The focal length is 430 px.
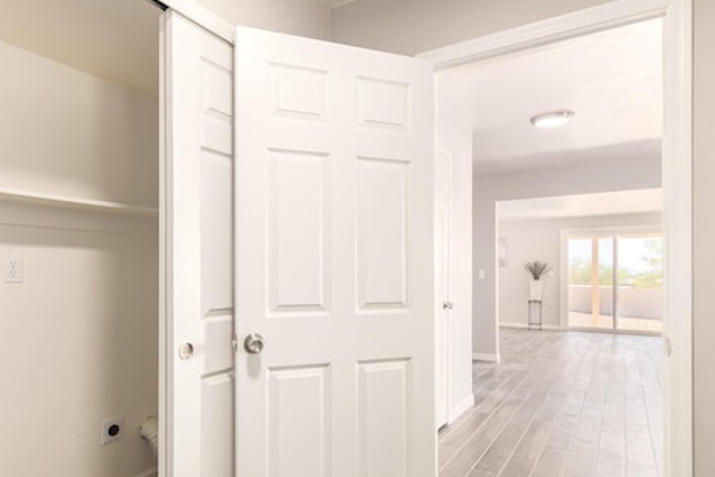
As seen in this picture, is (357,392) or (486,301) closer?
(357,392)

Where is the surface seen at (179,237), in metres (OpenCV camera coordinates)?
(-0.62, 0.00, 1.46)

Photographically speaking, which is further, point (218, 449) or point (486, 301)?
point (486, 301)

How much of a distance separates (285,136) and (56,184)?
4.41ft

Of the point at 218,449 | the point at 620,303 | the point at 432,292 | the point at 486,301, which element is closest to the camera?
the point at 218,449

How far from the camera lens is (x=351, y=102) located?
1.80 metres

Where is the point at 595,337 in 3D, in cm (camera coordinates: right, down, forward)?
(443, 188, 834)

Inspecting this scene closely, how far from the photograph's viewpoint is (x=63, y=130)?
85.4 inches

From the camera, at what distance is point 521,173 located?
641cm

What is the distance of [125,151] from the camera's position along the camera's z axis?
2.48 m

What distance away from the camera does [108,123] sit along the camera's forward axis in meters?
2.39

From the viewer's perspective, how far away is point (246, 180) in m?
1.62

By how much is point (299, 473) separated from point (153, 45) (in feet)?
6.70

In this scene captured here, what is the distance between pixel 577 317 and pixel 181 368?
32.4 feet

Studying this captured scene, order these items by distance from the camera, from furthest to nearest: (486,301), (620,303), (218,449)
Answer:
(620,303) > (486,301) > (218,449)

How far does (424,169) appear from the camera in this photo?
75.6 inches

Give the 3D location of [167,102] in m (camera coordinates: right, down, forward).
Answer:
(-0.65, -0.46, 1.47)

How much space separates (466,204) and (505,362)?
2.73 metres

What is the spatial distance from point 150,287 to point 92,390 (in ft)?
2.11

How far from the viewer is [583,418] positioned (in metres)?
3.70

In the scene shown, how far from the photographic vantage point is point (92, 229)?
225 centimetres

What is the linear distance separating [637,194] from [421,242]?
6.27 metres

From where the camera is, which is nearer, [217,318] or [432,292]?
[217,318]
